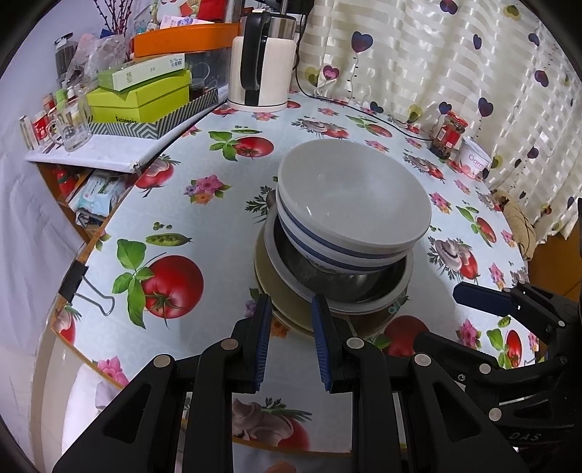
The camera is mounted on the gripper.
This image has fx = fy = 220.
Which one's nearer, the spot at [432, 255] or the spot at [116, 219]?
The spot at [116, 219].

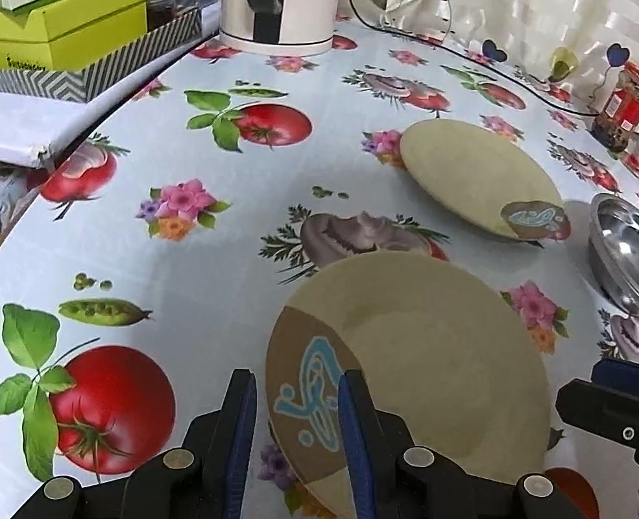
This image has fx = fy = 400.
Which one's nearer, the spot at [456, 507] or the spot at [340, 63]?
The spot at [456, 507].

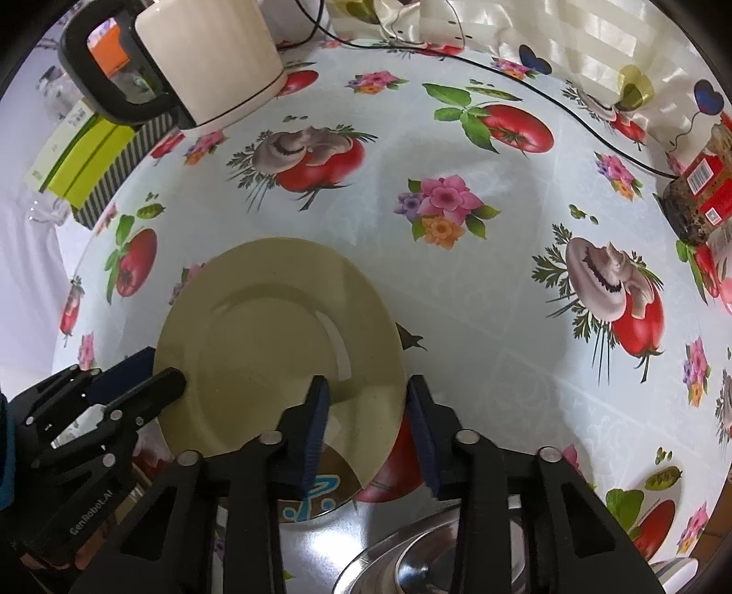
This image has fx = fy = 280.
Which one's nearer, the spot at [455, 492] or the spot at [564, 265]?
The spot at [455, 492].

